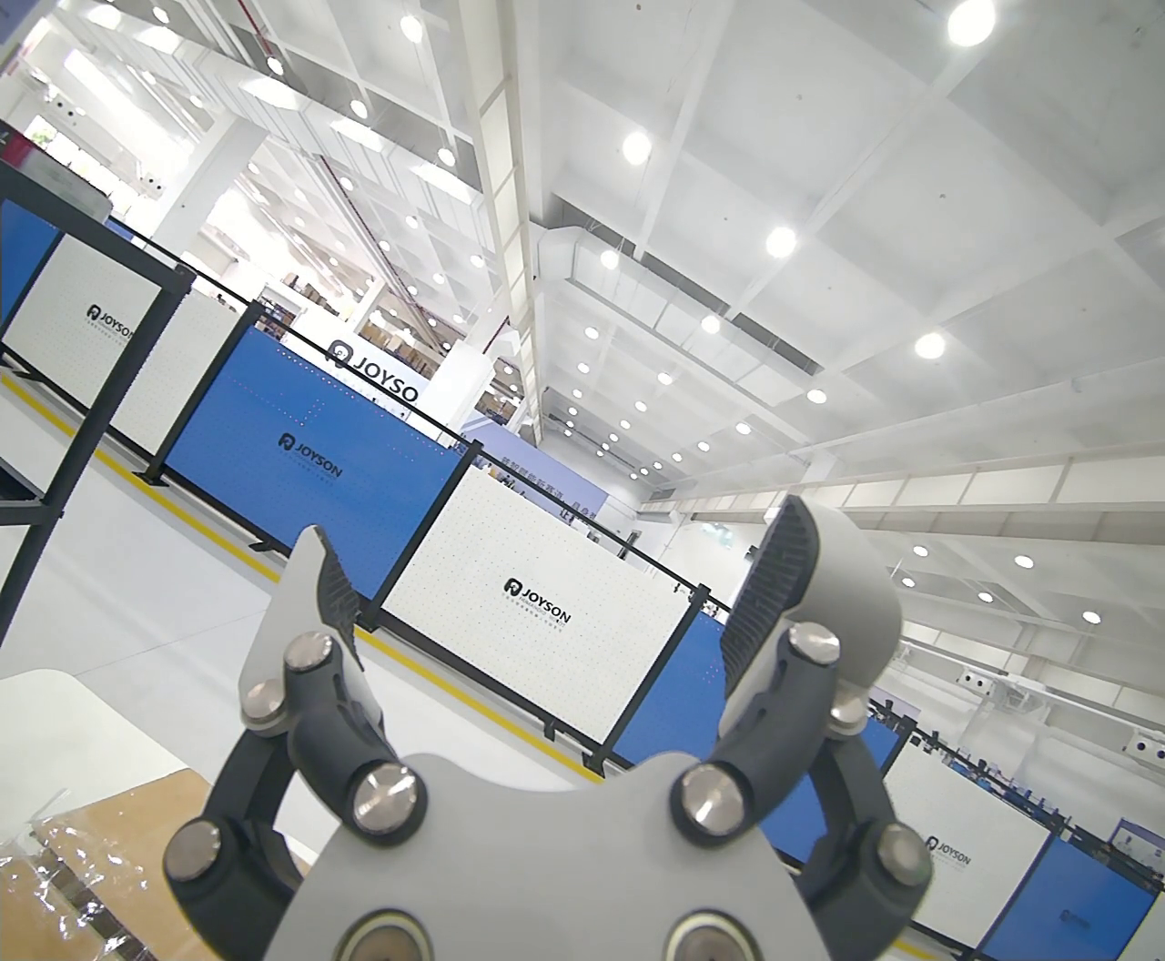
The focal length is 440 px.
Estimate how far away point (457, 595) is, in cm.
229.6
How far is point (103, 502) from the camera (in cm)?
189.0
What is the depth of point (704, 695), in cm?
234.4
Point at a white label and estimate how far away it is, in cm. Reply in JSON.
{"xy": [515, 591], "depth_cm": 231.2}
